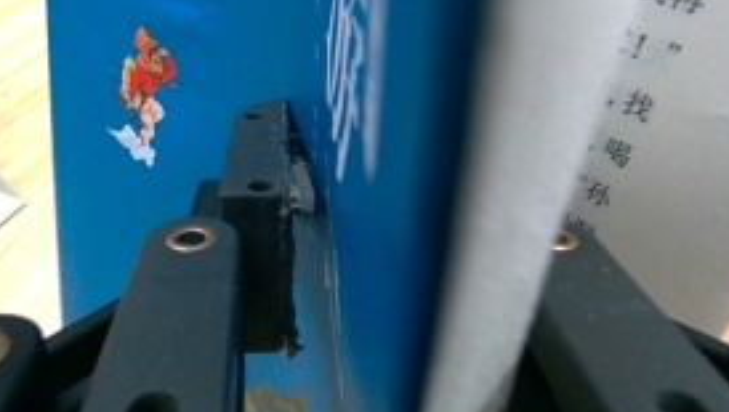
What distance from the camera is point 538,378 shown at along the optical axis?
0.219ft

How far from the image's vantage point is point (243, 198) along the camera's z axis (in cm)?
8.1

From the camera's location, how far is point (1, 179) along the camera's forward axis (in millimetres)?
283

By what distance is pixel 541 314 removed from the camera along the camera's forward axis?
0.223 feet

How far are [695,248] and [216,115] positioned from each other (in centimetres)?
11.3

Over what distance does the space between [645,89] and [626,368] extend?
0.076m

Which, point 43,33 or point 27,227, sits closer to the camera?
point 27,227

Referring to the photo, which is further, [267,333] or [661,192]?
[661,192]

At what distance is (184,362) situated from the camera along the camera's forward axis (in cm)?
5.6

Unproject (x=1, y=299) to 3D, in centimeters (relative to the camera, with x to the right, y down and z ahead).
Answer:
(-16.3, 4.2, 24.5)

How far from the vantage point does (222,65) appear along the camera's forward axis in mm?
144

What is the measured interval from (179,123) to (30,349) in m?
0.107

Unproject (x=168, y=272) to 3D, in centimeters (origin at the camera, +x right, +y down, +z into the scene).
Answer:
(-2.4, 0.8, 6.8)

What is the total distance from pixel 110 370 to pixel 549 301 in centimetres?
4.8

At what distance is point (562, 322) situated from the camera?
65 mm

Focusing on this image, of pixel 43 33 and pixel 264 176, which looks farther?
pixel 43 33

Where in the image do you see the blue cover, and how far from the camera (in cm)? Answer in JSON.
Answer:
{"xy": [190, 6], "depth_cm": 14.6}

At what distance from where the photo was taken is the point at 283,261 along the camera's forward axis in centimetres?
8.5
